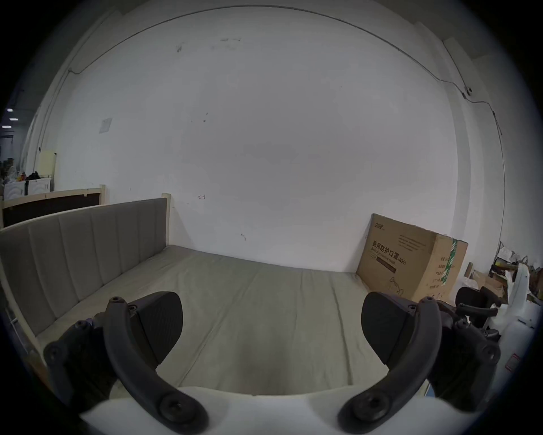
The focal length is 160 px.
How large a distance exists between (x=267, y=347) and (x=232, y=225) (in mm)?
789

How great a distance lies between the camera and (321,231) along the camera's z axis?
3.568 feet

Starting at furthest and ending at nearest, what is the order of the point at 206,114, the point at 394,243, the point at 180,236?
the point at 180,236 > the point at 206,114 > the point at 394,243

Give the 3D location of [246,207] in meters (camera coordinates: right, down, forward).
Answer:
(-0.165, -0.070, 1.051)

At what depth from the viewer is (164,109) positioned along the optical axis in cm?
89.9

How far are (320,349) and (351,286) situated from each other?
602 mm

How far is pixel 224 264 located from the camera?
96.9 cm

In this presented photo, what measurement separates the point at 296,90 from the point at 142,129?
126.3cm

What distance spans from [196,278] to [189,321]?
303mm

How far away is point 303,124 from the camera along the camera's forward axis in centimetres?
95.7

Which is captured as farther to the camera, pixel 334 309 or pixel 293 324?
pixel 334 309

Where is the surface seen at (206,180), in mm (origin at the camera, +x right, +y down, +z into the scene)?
(-441, -257, 1014)

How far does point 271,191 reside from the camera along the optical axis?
103.5 cm

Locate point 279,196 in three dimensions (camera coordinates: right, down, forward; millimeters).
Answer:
(53, -145, 1042)

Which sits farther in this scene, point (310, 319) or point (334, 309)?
point (334, 309)

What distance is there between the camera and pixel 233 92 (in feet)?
2.962

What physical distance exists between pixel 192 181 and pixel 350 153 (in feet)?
3.683

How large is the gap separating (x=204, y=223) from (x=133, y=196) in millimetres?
727

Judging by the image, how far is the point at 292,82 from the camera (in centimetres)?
89.4

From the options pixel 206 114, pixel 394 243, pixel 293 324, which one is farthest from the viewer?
pixel 206 114

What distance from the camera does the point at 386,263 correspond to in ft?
2.725

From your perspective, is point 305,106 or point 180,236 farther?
point 180,236

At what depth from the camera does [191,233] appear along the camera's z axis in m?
1.073
